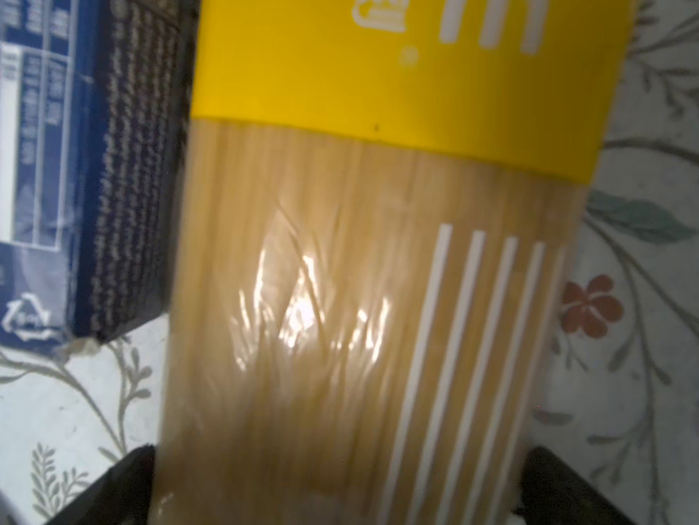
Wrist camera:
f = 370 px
Depth-wise, which is further back, pixel 342,307 or pixel 583,395?
Answer: Pixel 583,395.
Pick the farther one: pixel 668,379 or pixel 375,293.
Answer: Pixel 668,379.
what is distance of pixel 662,380 to the camera
No need to be exact.
Answer: Approximately 4in.
Straight-line distance, pixel 668,379 to pixel 516,466? No need to be exact.
Answer: Approximately 2in.
What depth does the camera see pixel 516,466 at? No need to be exact.
Answer: Approximately 3in.
Is pixel 295,189 more distant from the camera than 1.1in? Return a boolean.
Answer: True
